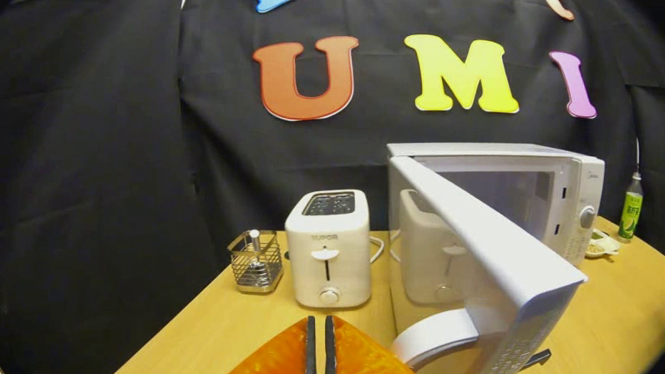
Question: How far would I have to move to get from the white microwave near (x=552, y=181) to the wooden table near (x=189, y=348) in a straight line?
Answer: 63.1 cm

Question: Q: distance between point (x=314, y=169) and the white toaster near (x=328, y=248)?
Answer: 41.5 cm

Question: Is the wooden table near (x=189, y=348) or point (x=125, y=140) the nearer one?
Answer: the wooden table near (x=189, y=348)

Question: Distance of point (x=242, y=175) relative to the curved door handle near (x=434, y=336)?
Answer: 70.9 cm

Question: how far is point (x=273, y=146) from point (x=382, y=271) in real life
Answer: 46.9 cm

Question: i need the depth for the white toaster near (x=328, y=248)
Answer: 33.6 cm

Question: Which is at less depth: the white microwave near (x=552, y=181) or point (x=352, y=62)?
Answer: the white microwave near (x=552, y=181)

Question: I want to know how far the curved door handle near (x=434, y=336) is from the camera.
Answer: 10.4 cm

